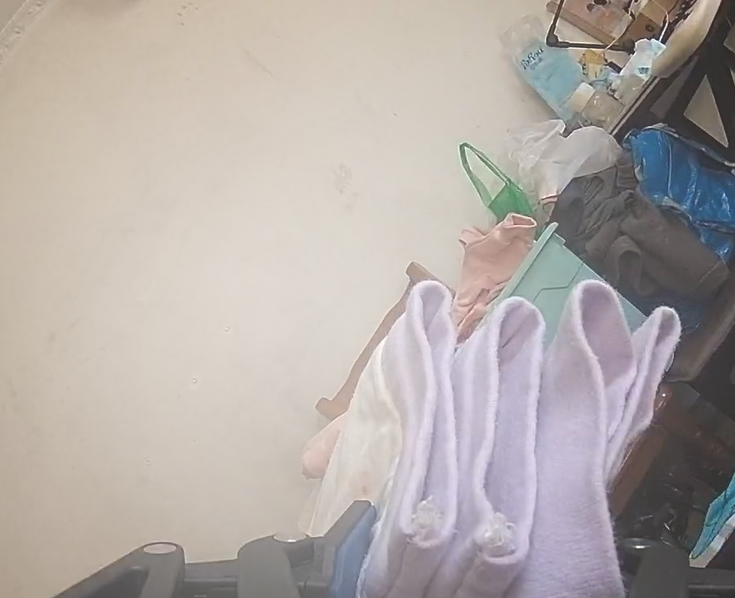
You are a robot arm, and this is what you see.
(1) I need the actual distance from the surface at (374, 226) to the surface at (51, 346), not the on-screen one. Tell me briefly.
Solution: 0.94 meters or so.
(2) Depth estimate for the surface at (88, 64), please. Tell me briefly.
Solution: Roughly 1.63 meters from the viewpoint.
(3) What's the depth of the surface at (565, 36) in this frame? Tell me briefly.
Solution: Close to 1.46 meters.
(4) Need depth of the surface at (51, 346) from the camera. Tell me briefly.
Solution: Its depth is about 1.50 meters.
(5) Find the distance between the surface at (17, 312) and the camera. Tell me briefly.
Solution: The surface at (17, 312) sits about 1.52 meters away.
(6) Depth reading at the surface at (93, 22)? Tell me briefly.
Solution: Looks like 1.66 meters.
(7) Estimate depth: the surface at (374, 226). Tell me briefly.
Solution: Around 1.48 meters.
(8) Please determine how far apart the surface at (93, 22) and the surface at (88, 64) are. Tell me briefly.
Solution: The distance is about 0.17 meters.
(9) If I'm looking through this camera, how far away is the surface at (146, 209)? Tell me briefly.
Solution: Close to 1.54 meters.
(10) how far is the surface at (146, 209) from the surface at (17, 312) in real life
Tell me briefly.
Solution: The distance is about 0.49 meters.
